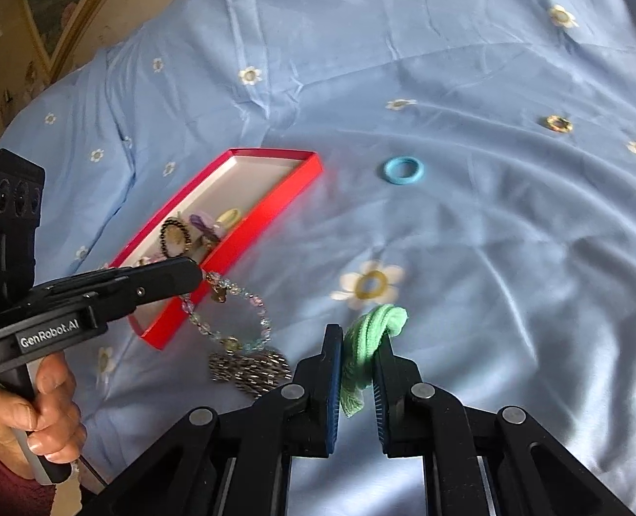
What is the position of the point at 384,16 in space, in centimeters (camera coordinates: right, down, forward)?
(10.3, -43.2, 39.8)

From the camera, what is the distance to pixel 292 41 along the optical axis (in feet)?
1.575

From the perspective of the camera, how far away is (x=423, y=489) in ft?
0.330

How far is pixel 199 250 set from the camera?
0.348 metres

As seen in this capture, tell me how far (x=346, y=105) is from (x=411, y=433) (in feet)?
1.600

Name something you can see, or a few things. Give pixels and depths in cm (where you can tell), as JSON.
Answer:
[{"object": "green tie", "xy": [371, 351]}, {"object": "small gold ring", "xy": [558, 123]}, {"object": "blue bedsheet", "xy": [518, 238], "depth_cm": 17.6}, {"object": "silver chain", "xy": [249, 370]}, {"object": "bracelet", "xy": [230, 312]}]

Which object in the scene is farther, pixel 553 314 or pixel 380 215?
pixel 380 215

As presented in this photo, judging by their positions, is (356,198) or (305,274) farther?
(356,198)

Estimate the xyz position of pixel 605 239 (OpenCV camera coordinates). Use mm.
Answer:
(194, -13, 133)

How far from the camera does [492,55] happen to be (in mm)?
321

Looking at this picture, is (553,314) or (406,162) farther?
(406,162)

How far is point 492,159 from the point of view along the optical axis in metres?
0.228

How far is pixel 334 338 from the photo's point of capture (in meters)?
0.107

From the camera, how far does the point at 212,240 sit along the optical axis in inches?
13.16

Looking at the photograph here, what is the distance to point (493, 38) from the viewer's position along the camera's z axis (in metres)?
0.315

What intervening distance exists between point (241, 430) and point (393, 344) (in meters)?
0.121

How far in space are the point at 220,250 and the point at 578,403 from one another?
30.8 centimetres

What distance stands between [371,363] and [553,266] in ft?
0.473
